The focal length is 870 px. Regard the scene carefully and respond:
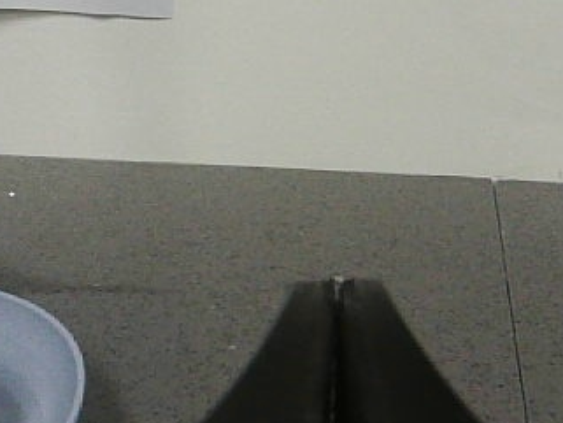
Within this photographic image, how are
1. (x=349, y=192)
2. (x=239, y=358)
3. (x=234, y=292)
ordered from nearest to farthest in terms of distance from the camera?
(x=239, y=358) → (x=234, y=292) → (x=349, y=192)

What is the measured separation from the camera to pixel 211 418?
3.32 inches

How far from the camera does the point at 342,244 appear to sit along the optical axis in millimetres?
530

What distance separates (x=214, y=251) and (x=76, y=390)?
0.673 ft

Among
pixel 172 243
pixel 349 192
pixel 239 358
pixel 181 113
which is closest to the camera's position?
pixel 239 358

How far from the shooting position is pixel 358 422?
0.088m

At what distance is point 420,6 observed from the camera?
61.5 centimetres

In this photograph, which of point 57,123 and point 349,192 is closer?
point 349,192

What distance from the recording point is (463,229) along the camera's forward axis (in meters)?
0.552

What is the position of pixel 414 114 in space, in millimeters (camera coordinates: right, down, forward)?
(100, -72, 641)

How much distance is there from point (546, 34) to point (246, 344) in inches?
13.32

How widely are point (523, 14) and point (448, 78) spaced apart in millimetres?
70

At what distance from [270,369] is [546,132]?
575 mm

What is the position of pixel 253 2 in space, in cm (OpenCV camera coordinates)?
(-2.1, -15.5, 63.6)

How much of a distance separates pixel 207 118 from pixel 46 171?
0.131m

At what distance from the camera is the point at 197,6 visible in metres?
0.645

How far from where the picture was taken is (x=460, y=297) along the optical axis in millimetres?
457

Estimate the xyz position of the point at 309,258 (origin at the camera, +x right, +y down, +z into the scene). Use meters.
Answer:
(0.017, 0.027, 0.508)

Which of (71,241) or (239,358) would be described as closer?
(239,358)

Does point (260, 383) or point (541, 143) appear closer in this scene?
point (260, 383)

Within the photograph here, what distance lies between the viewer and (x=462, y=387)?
376mm

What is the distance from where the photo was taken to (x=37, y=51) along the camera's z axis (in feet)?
2.230

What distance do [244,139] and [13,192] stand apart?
17.1 centimetres
